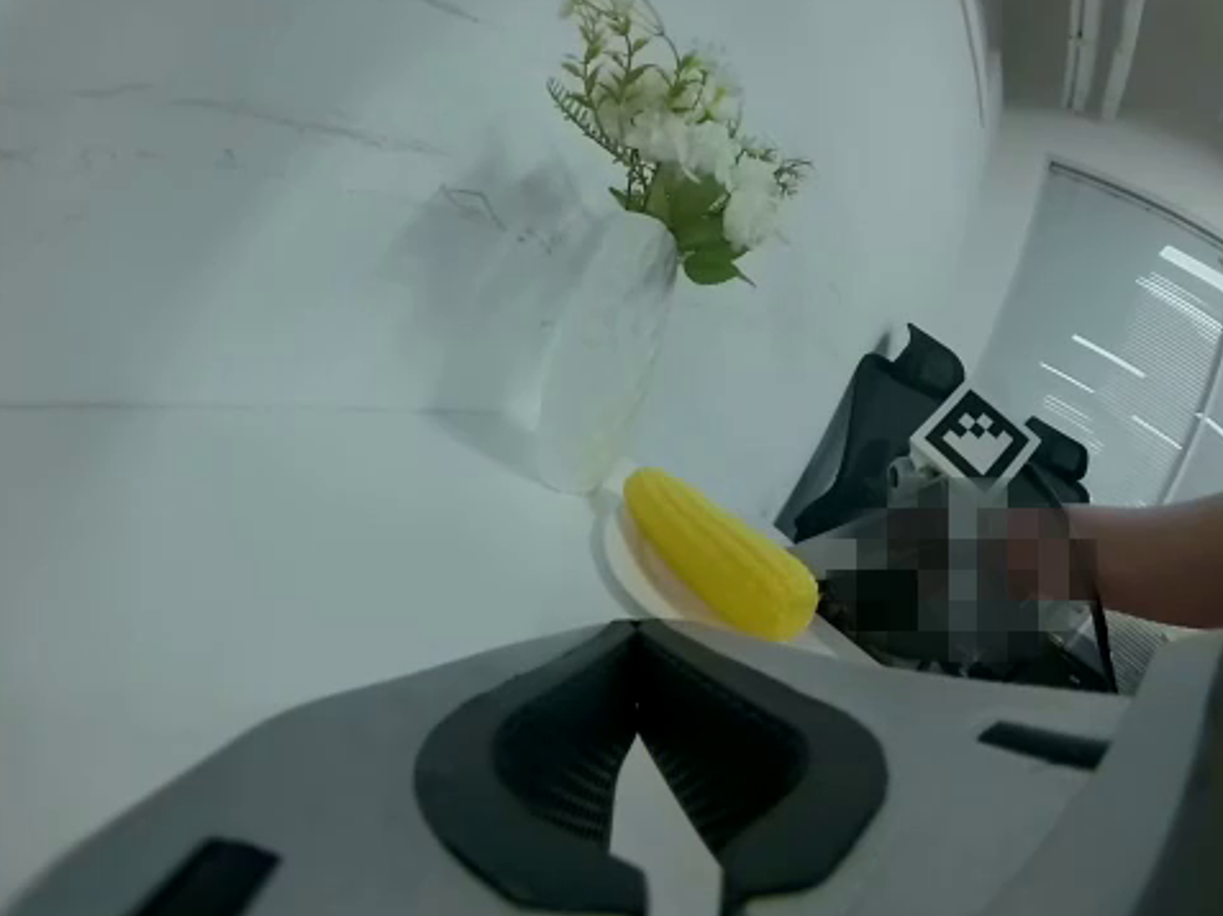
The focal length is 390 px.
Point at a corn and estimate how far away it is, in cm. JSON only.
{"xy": [744, 576], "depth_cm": 20.6}
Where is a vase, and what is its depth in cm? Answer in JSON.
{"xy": [608, 337], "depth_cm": 25.1}
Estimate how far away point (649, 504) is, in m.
0.272
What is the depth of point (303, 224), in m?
0.199
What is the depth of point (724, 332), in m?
0.544
